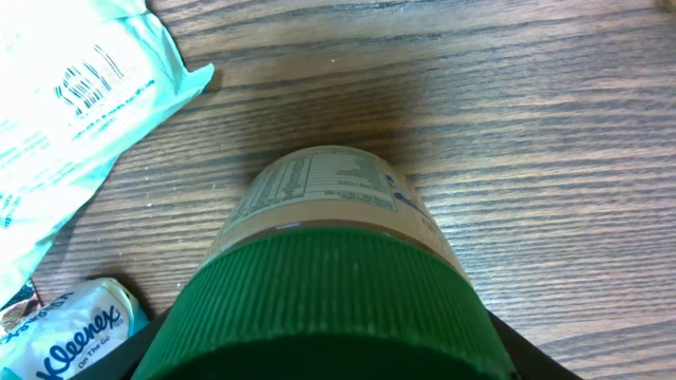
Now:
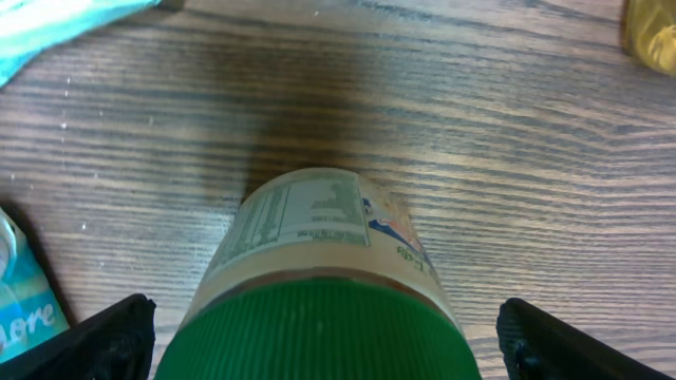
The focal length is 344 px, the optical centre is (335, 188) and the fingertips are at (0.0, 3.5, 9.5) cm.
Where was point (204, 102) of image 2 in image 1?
[253, 161]
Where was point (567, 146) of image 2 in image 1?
[622, 121]
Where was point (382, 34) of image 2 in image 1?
[398, 63]
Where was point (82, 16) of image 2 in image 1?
[149, 119]
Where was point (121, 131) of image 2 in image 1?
[193, 199]
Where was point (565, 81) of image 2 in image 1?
[601, 57]
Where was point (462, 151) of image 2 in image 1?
[504, 151]
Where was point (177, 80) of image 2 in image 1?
[228, 147]
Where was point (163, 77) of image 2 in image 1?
[216, 147]
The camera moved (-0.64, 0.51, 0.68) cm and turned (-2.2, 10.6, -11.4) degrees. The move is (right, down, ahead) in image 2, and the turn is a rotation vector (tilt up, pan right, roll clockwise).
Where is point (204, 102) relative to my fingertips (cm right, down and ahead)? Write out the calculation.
Same point in image 1: (253, 161)
Lens distortion: small
Without the rotation = (253, 161) rotated by (2.2, -10.6, 11.4) degrees = (191, 122)
Parallax in y = 122 - 102 = 20 px
Pixels from centre = 122 - 188 = -66 px
Depth = (focal length * move down - pixels from centre * move ahead) / parallax = (344 * 0.51 - (-66) * 0.68) / 20 = (175.44 - (-44.88)) / 20 = 220.32 / 20 = 11.0 cm
Right of the camera = (x - centre x) * depth / focal length = (204 - 335) * 11.0 / 344 = -4.2 cm
Down from the camera = (y - centre y) * depth / focal length = (102 - 188) * 11.0 / 344 = -2.8 cm
Offset = (right, down, depth) - fingertips = (-4.2, -2.8, 11.0) - (0.0, 3.5, 9.5) = (-4.2, -6.3, 1.5) cm
Between the fingers? no
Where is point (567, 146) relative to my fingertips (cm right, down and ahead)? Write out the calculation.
Same point in image 1: (622, 121)
Lens distortion: small
Without the rotation = (622, 121) rotated by (2.2, -10.6, 11.4) degrees = (536, 162)
Parallax in x = 536 - 567 = -31 px
Pixels from centre = 536 - 335 = 201 px
Depth = (focal length * move right - pixels from centre * move ahead) / parallax = (344 * (-0.64) - 201 * 0.68) / (-31) = (-220.16 - 136.68) / (-31) = -356.84 / (-31) = 11.5 cm
Right of the camera = (x - centre x) * depth / focal length = (567 - 335) * 11.5 / 344 = 7.8 cm
Down from the camera = (y - centre y) * depth / focal length = (146 - 188) * 11.5 / 344 = -1.4 cm
Offset = (right, down, depth) - fingertips = (7.8, -1.4, 11.5) - (0.0, 3.5, 9.5) = (7.8, -4.9, 2.0) cm
Between the fingers? no
